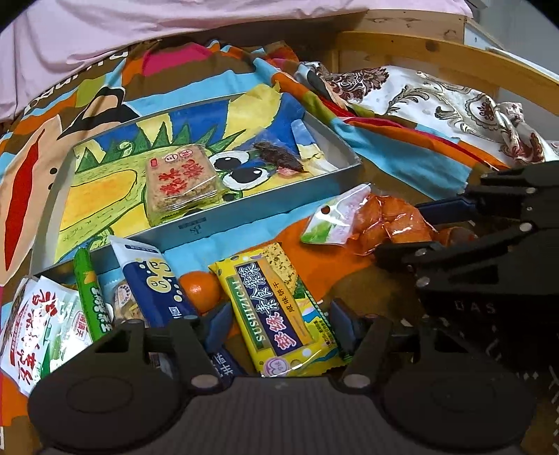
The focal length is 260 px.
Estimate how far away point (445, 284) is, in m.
0.097
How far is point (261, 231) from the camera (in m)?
0.223
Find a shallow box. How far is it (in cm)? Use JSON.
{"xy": [198, 225], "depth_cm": 20.8}
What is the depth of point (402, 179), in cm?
25.6
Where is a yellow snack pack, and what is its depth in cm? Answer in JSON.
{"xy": [288, 335], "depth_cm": 13.7}
